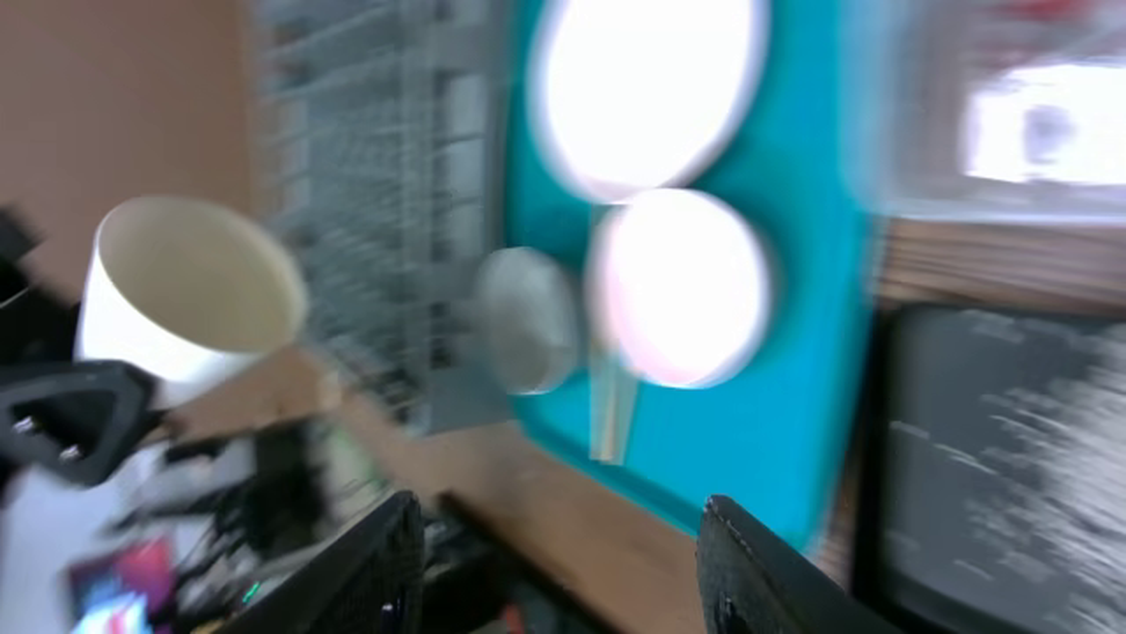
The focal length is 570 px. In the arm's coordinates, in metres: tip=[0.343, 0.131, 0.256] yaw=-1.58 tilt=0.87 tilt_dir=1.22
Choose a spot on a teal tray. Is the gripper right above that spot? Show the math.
Teal tray: at (745, 439)
Spot straight below the gripper: (972, 327)
Gap right in the picture ≈ -0.117 m
Gap up in the picture ≈ -0.092 m
Picture right, in the arm's axes = (cos(yaw), sin(yaw)) = (cos(-1.58), sin(-1.58)) = (-0.009, -1.000)
Picture up, in the arm's axes = (-sin(yaw), cos(yaw)) = (1.000, -0.009)
Move = gap right × picture right + gap up × picture up = -0.117 × (-0.009, -1.000) + (-0.092) × (1.000, -0.009) = (-0.091, 0.118) m
New position = tip + move = (0.343, 0.131) + (-0.091, 0.118) = (0.252, 0.249) m
Length of the move = √((-0.091)² + 0.118²) = 0.149 m
Lined up (within 0.02 m)? 0.149 ≥ 0.02, so no
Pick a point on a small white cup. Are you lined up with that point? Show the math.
Small white cup: at (197, 298)
Spot straight below the gripper: (972, 327)
Gap right in the picture ≈ -0.252 m
Gap up in the picture ≈ 0.011 m
Picture right, in the arm's axes = (cos(yaw), sin(yaw)) = (cos(-1.58), sin(-1.58)) = (-0.009, -1.000)
Picture up, in the arm's axes = (-sin(yaw), cos(yaw)) = (1.000, -0.009)
Move = gap right × picture right + gap up × picture up = -0.252 × (-0.009, -1.000) + 0.011 × (1.000, -0.009) = (0.013, 0.252) m
New position = tip + move = (0.343, 0.131) + (0.013, 0.252) = (0.356, 0.383) m
Length of the move = √(0.013² + 0.252²) = 0.252 m
Lined up (within 0.02 m)? 0.252 ≥ 0.02, so no
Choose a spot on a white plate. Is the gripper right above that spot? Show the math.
White plate: at (646, 64)
Spot straight below the gripper: (972, 327)
Gap right in the picture ≈ -0.203 m
Gap up in the picture ≈ 0.154 m
Picture right, in the arm's axes = (cos(yaw), sin(yaw)) = (cos(-1.58), sin(-1.58)) = (-0.009, -1.000)
Picture up, in the arm's axes = (-sin(yaw), cos(yaw)) = (1.000, -0.009)
Move = gap right × picture right + gap up × picture up = -0.203 × (-0.009, -1.000) + 0.154 × (1.000, -0.009) = (0.156, 0.202) m
New position = tip + move = (0.343, 0.131) + (0.156, 0.202) = (0.499, 0.333) m
Length of the move = √(0.156² + 0.202²) = 0.255 m
Lined up (within 0.02 m)? 0.255 ≥ 0.02, so no
